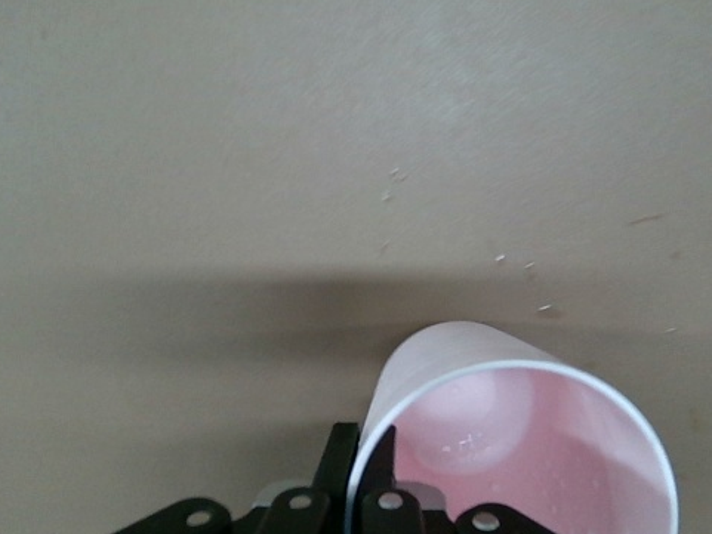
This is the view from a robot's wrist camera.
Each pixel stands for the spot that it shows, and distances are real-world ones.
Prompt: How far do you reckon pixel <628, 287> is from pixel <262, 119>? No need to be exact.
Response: 5 inches

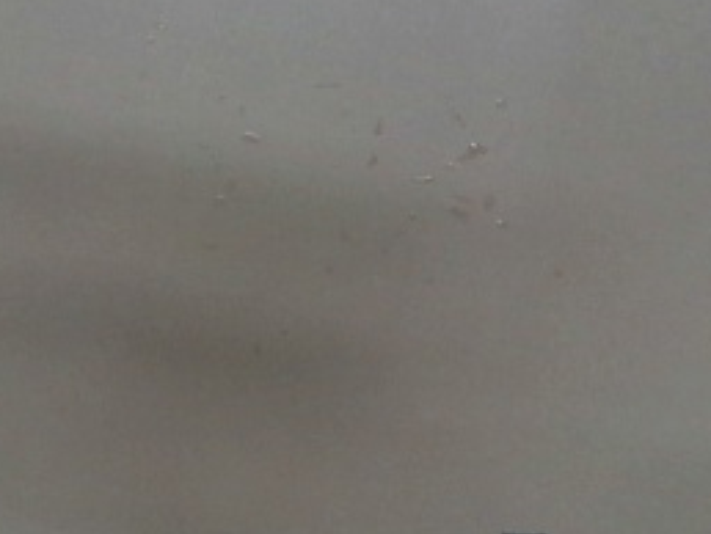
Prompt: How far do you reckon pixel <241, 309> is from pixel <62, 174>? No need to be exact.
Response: 5 inches

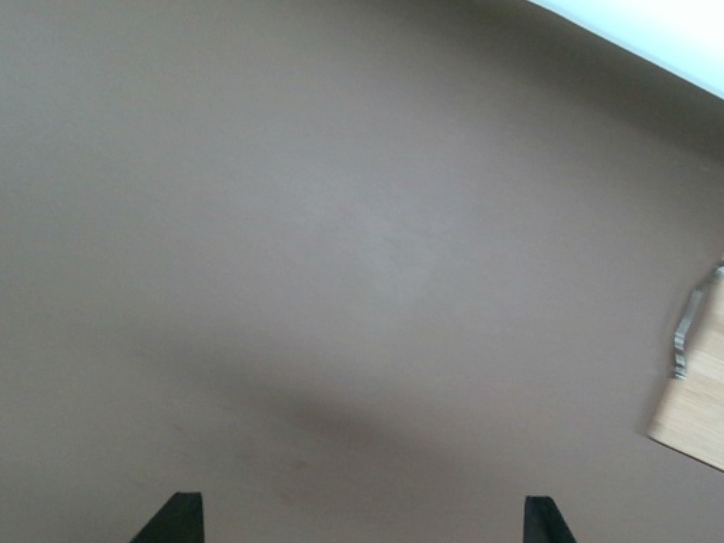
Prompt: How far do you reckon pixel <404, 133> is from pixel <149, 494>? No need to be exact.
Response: 16 inches

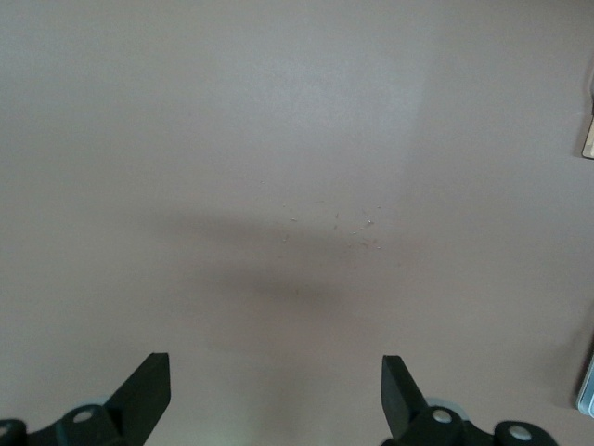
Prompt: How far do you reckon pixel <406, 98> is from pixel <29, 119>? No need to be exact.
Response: 21 inches

